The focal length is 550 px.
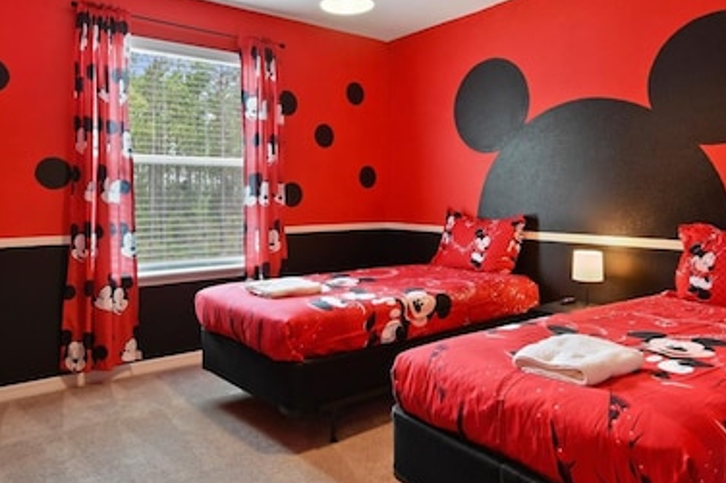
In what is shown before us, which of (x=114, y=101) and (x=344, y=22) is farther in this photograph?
(x=344, y=22)

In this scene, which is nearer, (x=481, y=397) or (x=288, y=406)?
(x=481, y=397)

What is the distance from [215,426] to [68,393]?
114 cm

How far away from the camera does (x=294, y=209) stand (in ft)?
15.1

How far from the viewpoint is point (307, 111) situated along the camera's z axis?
4.64m

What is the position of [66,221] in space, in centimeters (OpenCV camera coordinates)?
(-192, -14, 354)

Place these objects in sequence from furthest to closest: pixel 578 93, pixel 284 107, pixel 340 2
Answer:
pixel 284 107, pixel 578 93, pixel 340 2

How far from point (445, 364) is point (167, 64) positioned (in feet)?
10.2

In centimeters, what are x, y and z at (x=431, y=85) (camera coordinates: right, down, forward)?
(60, -138, 478)

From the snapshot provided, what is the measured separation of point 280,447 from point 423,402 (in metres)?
1.03

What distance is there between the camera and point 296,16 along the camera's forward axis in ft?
14.6

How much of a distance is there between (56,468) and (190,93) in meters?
2.61

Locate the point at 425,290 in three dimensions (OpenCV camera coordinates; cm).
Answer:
(37, 28, 336)

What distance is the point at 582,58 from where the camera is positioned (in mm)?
3663

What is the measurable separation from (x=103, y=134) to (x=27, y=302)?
45.0 inches

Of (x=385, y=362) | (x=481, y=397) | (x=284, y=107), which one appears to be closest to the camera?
(x=481, y=397)

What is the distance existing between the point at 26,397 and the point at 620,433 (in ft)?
11.0

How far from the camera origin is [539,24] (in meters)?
3.90

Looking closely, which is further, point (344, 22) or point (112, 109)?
point (344, 22)

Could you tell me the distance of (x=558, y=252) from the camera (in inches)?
153

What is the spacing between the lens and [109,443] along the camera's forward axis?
2854mm

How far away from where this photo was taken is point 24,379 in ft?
11.3

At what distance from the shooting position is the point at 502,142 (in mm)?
4216
